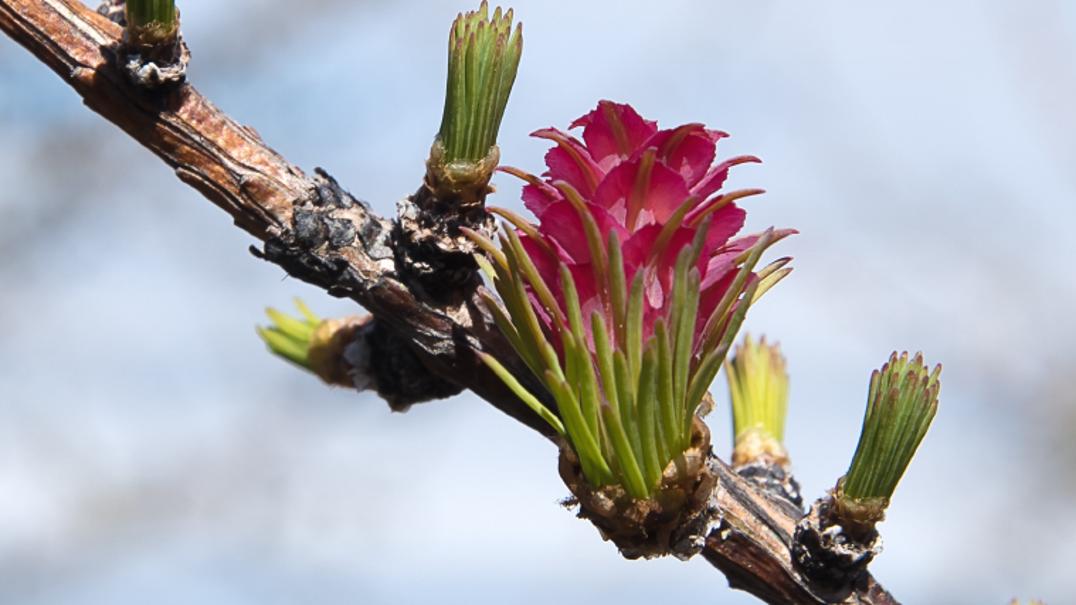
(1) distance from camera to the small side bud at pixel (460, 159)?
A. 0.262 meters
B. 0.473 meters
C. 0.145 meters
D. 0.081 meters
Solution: D. 0.081 meters
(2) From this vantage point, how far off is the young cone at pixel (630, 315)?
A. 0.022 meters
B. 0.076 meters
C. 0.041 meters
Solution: B. 0.076 meters
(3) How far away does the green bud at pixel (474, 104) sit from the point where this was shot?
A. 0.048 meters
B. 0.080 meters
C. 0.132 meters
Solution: B. 0.080 meters
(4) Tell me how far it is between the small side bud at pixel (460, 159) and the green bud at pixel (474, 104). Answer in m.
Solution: 0.002 meters
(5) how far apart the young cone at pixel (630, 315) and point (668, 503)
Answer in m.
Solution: 0.009 meters
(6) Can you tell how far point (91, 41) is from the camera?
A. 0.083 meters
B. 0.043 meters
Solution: A. 0.083 meters
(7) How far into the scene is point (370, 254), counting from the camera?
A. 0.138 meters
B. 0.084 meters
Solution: B. 0.084 meters
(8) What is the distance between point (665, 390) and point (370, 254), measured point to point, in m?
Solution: 0.015 meters
